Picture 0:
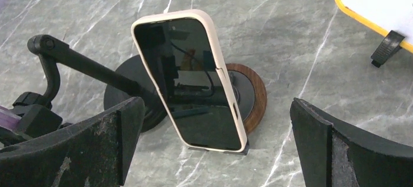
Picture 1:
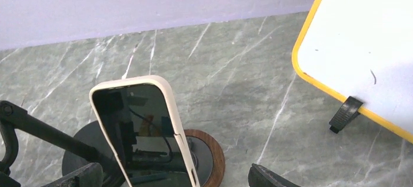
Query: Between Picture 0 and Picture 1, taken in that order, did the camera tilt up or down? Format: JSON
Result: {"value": "up"}
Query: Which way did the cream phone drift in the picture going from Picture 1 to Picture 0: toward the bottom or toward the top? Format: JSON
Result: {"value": "toward the top"}
